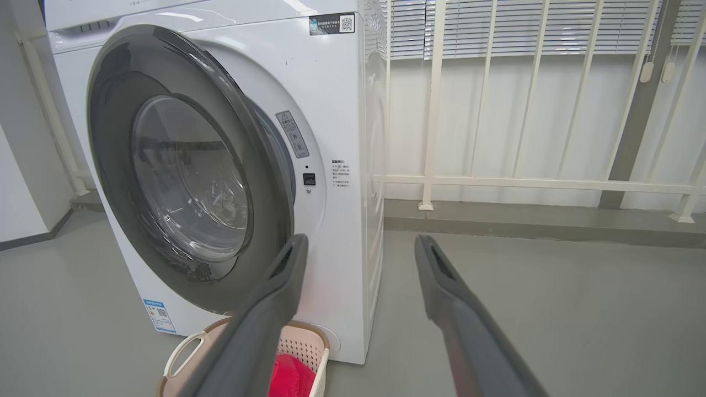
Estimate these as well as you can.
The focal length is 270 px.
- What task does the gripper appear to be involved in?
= Handling laundry, apparently.
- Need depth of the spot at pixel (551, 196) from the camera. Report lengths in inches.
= 51.9
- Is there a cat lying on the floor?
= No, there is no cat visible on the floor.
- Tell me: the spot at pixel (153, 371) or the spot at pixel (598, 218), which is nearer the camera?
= spot at pixel (153, 371)
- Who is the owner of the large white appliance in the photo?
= The owner cannot be determined from the photo.
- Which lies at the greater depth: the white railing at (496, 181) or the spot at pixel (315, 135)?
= white railing at (496, 181)
